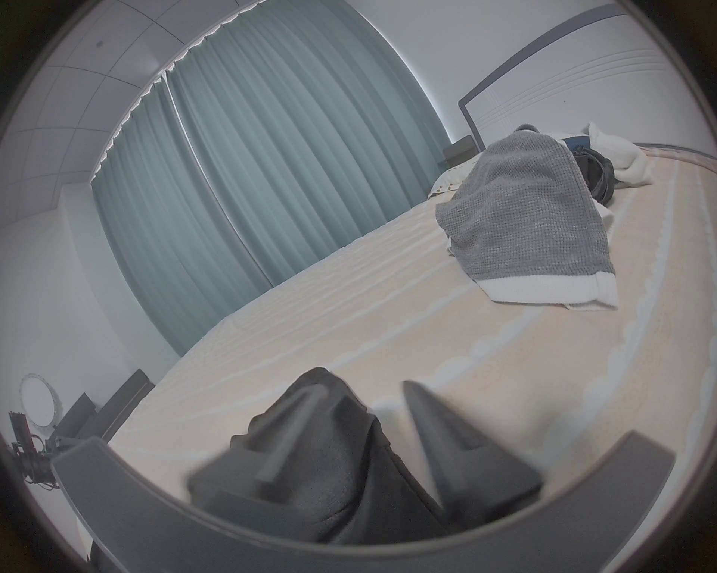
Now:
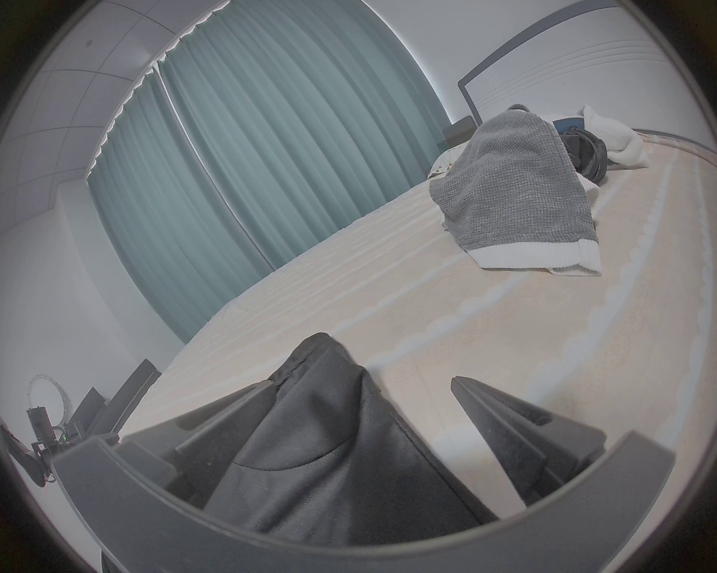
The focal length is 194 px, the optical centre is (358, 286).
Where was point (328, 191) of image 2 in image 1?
[329, 209]
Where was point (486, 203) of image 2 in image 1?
[498, 232]
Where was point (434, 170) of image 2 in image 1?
[434, 190]
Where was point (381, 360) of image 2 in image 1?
[387, 404]
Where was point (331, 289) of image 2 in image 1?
[331, 315]
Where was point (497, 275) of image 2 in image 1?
[510, 310]
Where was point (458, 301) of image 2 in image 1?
[469, 340]
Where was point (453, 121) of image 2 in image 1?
[453, 140]
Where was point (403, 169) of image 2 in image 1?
[403, 188]
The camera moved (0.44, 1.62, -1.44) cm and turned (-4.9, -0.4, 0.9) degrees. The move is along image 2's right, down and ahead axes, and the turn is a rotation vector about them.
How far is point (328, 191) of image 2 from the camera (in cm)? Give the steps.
Same point in image 1: (329, 209)
Lens distortion: small
With the camera's turn undone = (329, 209) rotated by (4.9, 0.4, -0.9) degrees = (328, 190)
Disparity in y = 190 - 191 = -1 px, too small to triangulate
Depth ≈ 122.6 cm
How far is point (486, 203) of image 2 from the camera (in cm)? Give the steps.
Same point in image 1: (498, 232)
Lens distortion: too large to triangulate
Depth ≈ 16.4 cm
